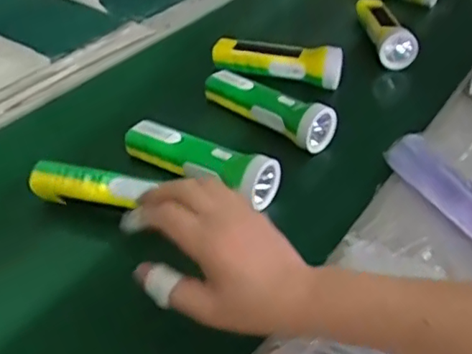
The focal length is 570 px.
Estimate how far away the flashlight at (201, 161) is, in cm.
58.3
